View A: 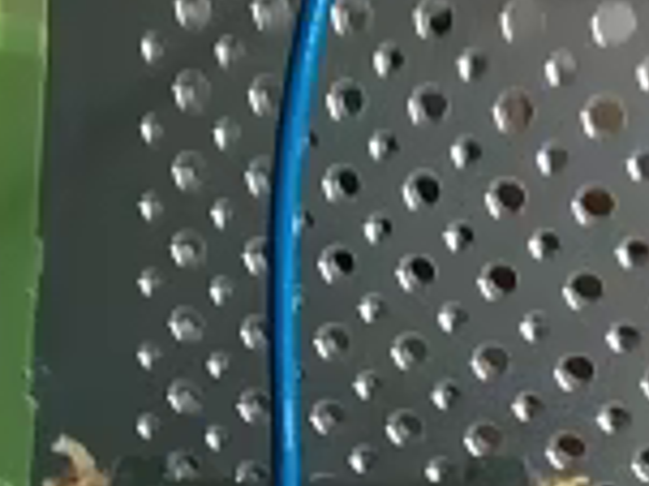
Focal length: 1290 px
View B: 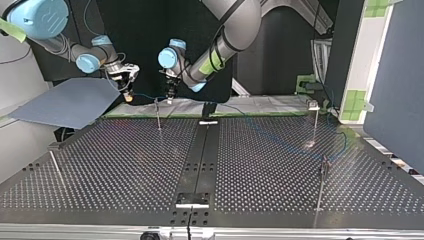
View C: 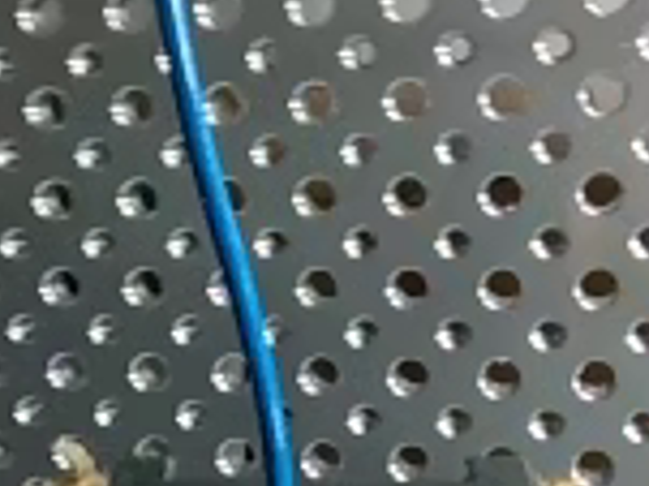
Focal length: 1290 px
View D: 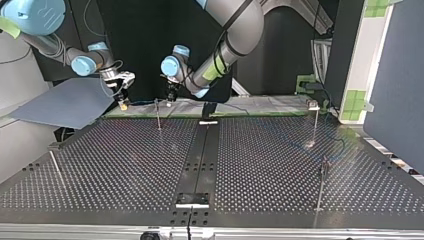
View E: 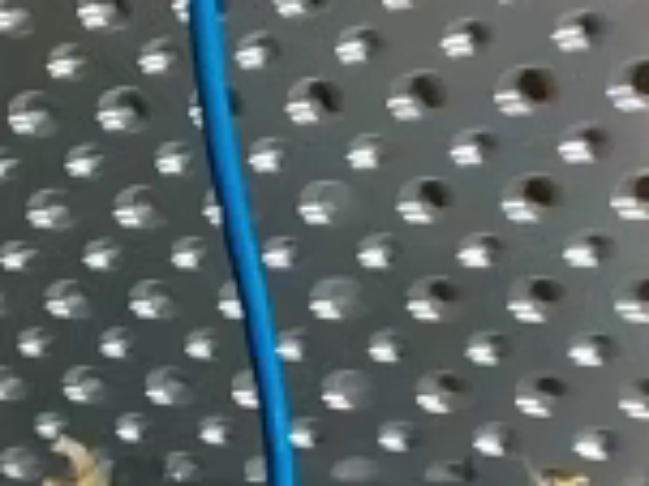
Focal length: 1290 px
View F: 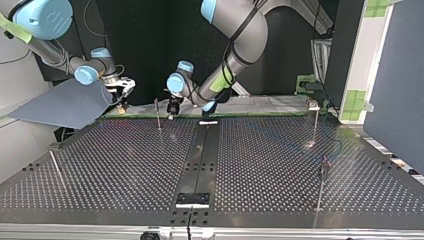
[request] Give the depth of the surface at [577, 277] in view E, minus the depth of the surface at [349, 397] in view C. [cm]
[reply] -4.1 centimeters.
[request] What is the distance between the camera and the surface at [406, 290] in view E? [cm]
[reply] Around 25.6 centimeters.
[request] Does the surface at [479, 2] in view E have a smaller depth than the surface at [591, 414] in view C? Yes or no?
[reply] Yes.
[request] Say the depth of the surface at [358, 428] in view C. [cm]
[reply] Around 29.0 centimeters.
